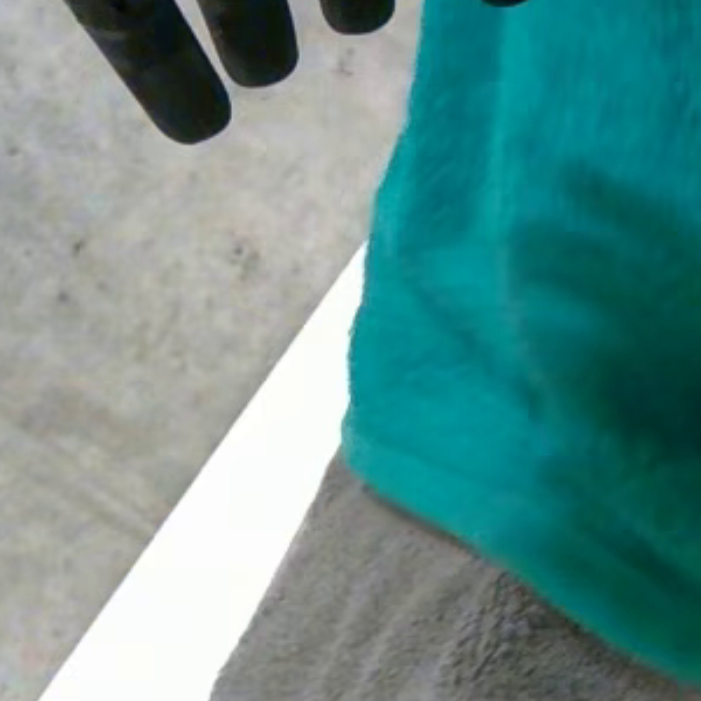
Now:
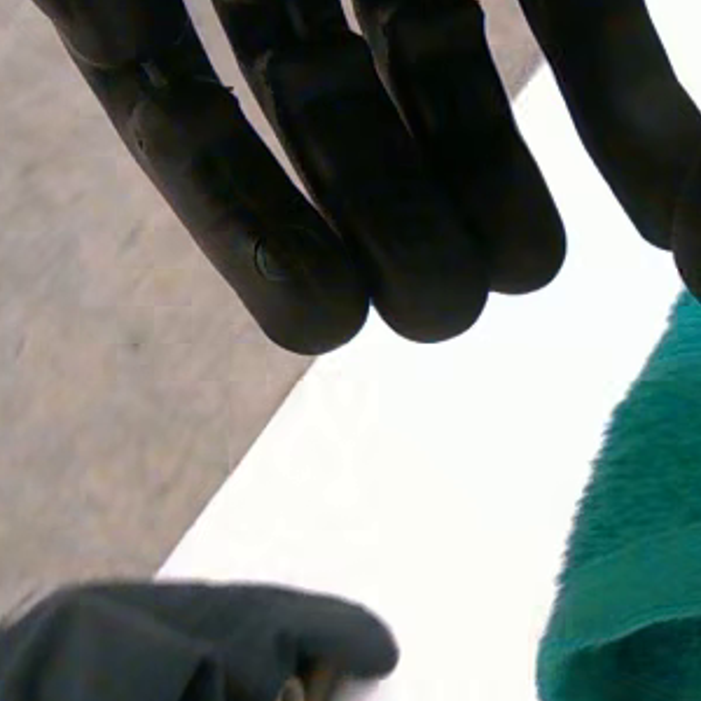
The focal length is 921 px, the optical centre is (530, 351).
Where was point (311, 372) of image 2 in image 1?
out of view
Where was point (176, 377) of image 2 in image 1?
out of view
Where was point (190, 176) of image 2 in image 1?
moved
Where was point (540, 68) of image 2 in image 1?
[255, 397]
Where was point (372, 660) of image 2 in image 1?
out of view
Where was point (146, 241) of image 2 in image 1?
out of view
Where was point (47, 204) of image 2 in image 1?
out of view
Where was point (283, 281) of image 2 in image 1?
moved
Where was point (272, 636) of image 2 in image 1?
out of view
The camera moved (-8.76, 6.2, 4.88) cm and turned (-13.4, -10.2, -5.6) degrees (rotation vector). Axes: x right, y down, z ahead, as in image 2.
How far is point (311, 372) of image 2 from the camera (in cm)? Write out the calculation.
Same point in image 1: out of view, so can't triangulate
Depth by eye: about 61.3 cm
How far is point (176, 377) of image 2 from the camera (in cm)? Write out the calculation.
Same point in image 1: out of view, so can't triangulate
Depth by eye: about 59.3 cm
